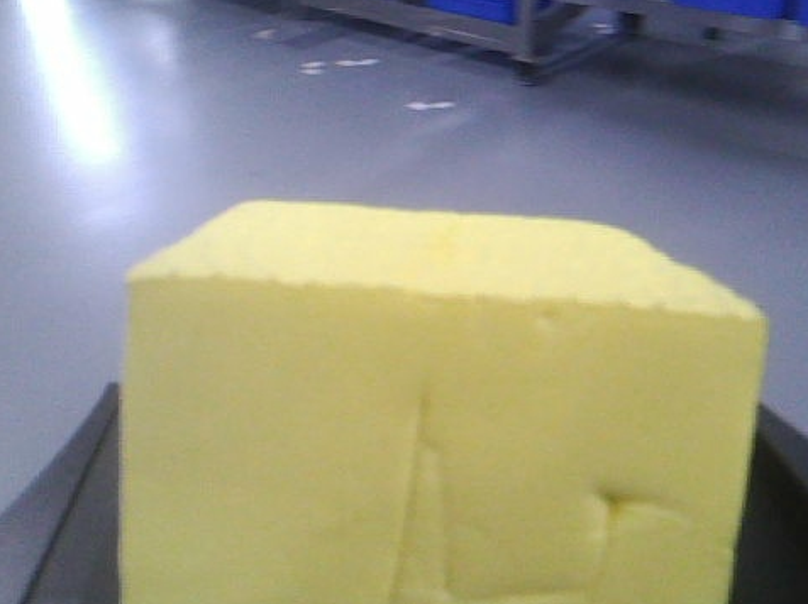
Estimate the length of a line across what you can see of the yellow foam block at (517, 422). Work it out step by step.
Actual size ≈ 6.0 cm
Endpoints: (121, 422), (754, 422)
Size in pixels = 754 − 121 = 633 px
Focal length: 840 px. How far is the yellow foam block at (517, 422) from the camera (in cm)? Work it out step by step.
Depth = focal length × actual size / size in pixels = 840 × 6.0 / 633 = 8.0 cm
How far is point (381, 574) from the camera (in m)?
0.079
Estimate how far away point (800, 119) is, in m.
2.570
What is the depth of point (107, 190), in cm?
237.9
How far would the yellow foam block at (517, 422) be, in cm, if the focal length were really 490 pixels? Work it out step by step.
Depth = focal length × actual size / size in pixels = 490 × 6.0 / 633 = 4.6 cm
